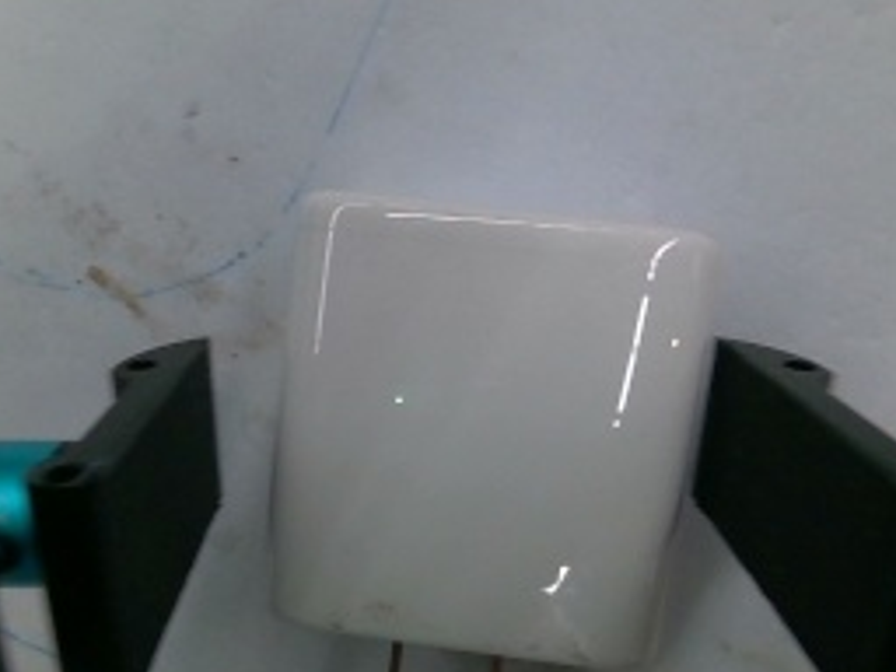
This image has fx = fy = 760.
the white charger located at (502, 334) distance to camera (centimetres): 8.7
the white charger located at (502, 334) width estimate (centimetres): 4.7
